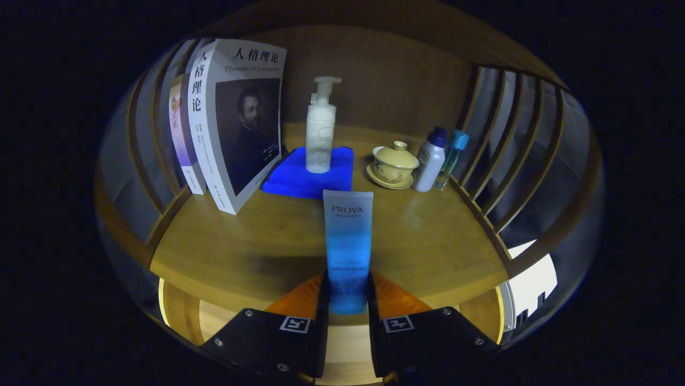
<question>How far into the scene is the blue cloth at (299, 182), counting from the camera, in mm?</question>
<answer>248 mm.</answer>
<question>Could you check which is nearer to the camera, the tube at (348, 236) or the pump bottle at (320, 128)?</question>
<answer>The tube.</answer>
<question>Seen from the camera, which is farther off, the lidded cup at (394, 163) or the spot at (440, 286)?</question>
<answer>The lidded cup at (394, 163).</answer>
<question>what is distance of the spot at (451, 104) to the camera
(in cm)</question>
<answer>27.9 cm.</answer>
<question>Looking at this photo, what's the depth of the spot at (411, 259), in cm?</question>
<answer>18.9 cm.</answer>
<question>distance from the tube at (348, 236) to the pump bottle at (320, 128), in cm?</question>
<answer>18.3 cm.</answer>
